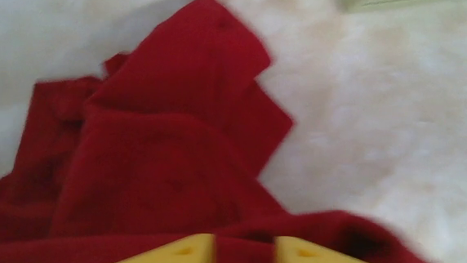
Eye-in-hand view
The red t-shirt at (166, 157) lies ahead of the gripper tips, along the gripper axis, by 10.2 centimeters.
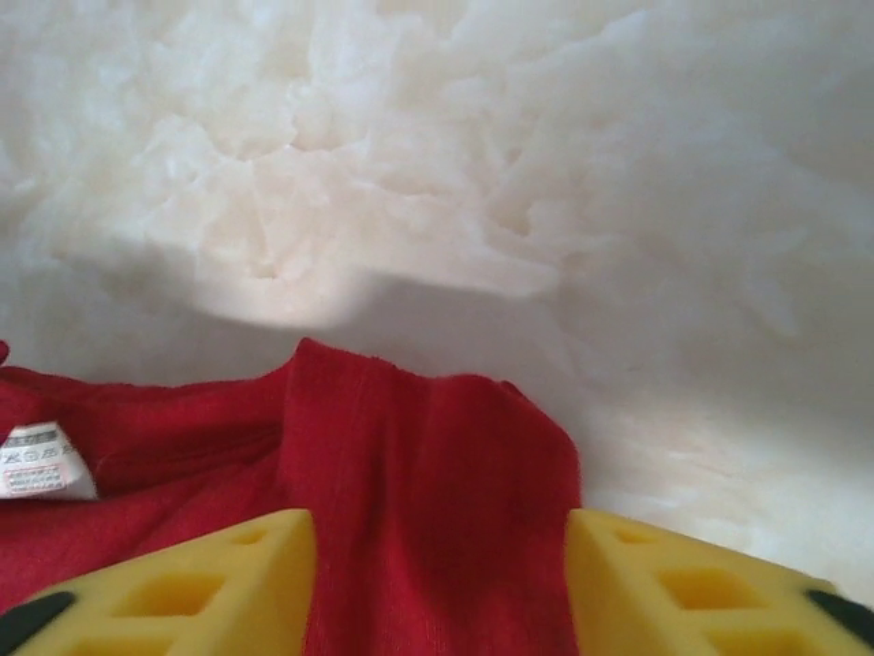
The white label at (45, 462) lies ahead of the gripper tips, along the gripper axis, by 4.4 centimeters.
